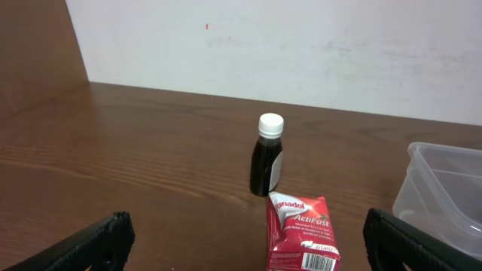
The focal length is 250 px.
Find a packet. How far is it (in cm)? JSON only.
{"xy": [302, 243], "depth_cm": 23.8}
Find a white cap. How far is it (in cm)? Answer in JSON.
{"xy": [272, 121], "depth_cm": 29.5}
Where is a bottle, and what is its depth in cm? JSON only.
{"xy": [266, 158], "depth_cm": 31.1}
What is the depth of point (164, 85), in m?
0.660
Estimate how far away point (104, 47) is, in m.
0.638
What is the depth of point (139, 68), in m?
0.650
